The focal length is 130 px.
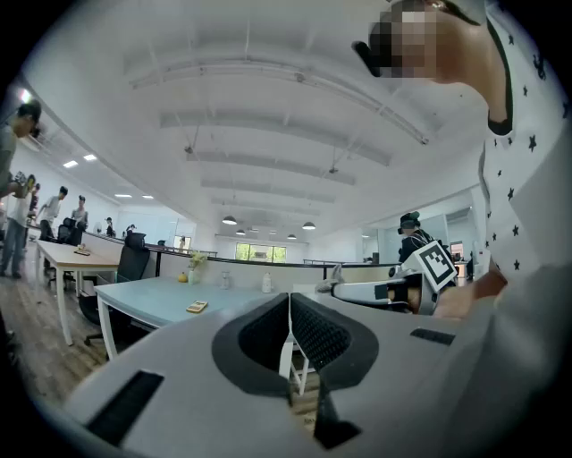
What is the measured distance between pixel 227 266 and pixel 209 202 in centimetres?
516.6

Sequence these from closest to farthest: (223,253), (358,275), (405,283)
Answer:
1. (405,283)
2. (358,275)
3. (223,253)

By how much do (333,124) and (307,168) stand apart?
64.92 inches

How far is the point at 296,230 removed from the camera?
622.0 centimetres

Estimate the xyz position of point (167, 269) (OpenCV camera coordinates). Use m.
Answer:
(-1.182, 0.414, 1.056)

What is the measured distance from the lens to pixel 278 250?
556.3cm

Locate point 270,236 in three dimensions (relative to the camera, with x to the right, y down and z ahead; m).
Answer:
(-0.724, 0.382, 6.020)

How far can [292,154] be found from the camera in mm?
3285

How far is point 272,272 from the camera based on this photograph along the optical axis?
1.28 m

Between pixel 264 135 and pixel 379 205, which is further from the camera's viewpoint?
pixel 379 205

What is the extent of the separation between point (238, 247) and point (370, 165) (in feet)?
17.91

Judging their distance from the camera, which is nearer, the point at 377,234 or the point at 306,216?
the point at 377,234

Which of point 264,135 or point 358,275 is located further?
point 264,135

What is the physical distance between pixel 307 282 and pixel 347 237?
3.95 m

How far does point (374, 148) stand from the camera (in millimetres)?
2560

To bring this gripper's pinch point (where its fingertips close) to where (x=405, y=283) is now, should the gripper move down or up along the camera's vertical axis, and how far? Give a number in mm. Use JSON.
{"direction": "down", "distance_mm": 23}

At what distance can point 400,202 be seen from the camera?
2.85 metres

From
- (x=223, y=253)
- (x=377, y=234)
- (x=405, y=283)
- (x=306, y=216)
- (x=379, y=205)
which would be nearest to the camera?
(x=405, y=283)

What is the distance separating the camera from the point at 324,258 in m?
5.34

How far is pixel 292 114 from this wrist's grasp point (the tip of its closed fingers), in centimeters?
296.3

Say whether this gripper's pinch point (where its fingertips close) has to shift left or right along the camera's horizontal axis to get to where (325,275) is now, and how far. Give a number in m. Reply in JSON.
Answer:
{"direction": "right", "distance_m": 0.416}

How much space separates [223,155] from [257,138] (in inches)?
48.15

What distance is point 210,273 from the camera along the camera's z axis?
3.793ft

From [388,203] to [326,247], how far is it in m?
2.91

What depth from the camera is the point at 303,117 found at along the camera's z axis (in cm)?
214.8

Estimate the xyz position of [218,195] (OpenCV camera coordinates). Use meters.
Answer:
(-2.793, -1.346, 5.135)

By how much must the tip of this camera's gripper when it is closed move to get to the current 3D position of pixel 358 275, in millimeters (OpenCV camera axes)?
(859, 510, 1349)
